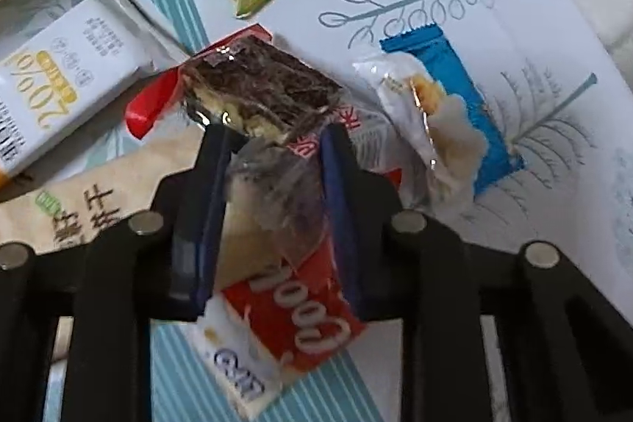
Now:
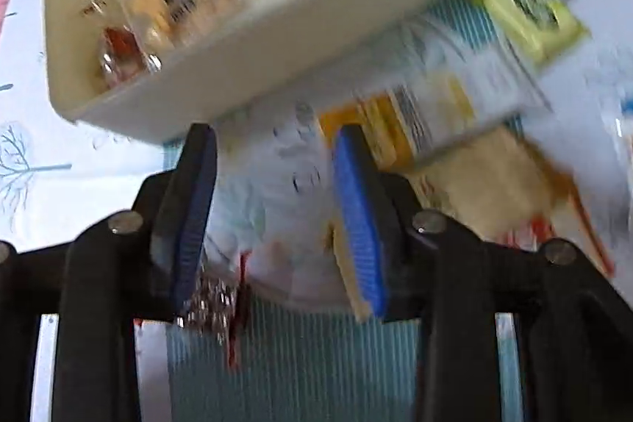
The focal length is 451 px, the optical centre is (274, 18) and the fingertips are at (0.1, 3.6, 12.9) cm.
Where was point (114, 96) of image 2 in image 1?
out of view
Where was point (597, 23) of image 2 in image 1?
out of view
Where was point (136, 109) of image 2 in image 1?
out of view
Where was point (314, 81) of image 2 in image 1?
out of view
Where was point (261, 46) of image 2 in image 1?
out of view
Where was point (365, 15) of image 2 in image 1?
out of view
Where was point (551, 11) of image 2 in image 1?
out of view
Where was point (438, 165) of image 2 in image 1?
[86, 175]
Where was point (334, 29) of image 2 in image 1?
out of view
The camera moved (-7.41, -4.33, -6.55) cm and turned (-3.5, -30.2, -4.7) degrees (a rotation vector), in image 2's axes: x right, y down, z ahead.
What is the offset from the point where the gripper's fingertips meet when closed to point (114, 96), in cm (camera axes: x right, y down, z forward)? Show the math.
In image 1: out of view, so can't triangulate
Estimated depth ≈ 22.6 cm
Right of the camera ≈ -8.5 cm
Down from the camera ≈ 4.2 cm
Offset = (right, down, depth) − fingertips = (-8.5, 4.2, 22.6) − (0.1, 3.6, 12.9) = (-8.6, 0.6, 9.7) cm
Between the fingers? no
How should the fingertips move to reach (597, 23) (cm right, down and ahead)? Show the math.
In image 1: out of view, so can't triangulate
Estimated depth ≈ 24.6 cm
Right of the camera ≈ 21.7 cm
Down from the camera ≈ 0.3 cm
Offset = (right, down, depth) − fingertips = (21.7, 0.3, 24.6) − (0.1, 3.6, 12.9) = (21.6, -3.3, 11.7) cm
Between the fingers? no
